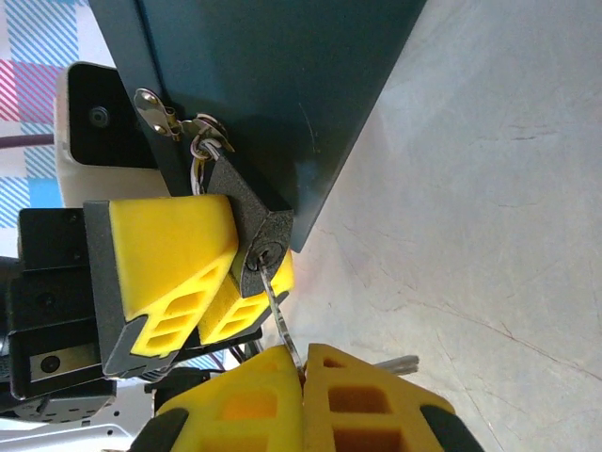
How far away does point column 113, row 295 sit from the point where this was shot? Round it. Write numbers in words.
four inches
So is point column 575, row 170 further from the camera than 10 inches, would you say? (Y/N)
N
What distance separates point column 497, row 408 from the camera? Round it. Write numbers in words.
six inches
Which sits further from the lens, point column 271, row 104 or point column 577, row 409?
point column 577, row 409
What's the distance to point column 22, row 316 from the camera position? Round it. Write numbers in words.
five inches
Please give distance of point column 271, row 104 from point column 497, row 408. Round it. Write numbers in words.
six inches
